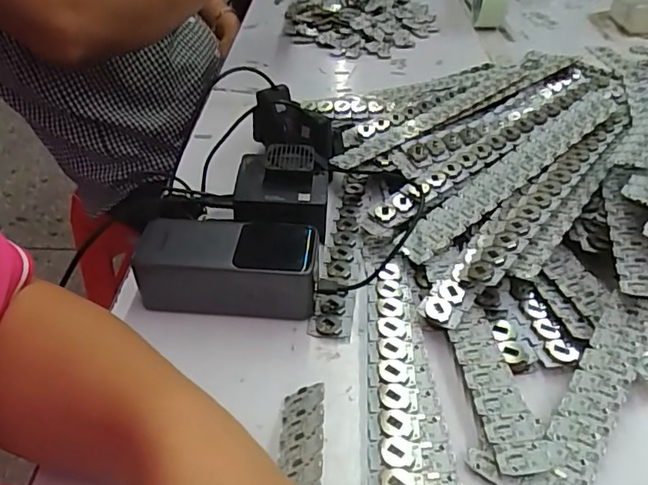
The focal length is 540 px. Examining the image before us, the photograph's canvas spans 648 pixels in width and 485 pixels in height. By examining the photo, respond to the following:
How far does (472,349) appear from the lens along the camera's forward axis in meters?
0.362

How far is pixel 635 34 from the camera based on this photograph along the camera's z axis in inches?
32.21

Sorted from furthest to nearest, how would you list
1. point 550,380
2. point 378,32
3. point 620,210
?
point 378,32 > point 620,210 > point 550,380

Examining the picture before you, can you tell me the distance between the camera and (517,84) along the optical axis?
570 mm

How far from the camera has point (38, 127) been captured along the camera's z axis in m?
0.806

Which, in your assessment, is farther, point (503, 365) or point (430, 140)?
point (430, 140)

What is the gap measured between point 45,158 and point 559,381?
2059mm

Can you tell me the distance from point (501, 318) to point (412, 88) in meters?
0.361

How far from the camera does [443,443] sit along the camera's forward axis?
0.317 meters

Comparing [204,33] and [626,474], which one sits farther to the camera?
[204,33]

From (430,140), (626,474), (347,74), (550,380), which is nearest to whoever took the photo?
(626,474)

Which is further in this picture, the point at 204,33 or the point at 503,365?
the point at 204,33

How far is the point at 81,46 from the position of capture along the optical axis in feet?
1.924

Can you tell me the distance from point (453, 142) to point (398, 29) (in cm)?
43.5

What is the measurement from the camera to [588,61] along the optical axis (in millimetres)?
632

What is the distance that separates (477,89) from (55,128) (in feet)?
1.967

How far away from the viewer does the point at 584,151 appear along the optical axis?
46.5cm

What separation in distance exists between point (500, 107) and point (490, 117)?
34mm

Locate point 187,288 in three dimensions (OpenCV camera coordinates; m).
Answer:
(-0.099, 0.034, 0.387)

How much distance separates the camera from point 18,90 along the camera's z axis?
0.755 m

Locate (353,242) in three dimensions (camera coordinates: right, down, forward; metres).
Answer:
(0.024, 0.000, 0.446)

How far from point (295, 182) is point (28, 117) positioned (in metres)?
0.577

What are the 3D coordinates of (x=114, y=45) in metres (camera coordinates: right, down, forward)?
(-0.233, -0.220, 0.592)
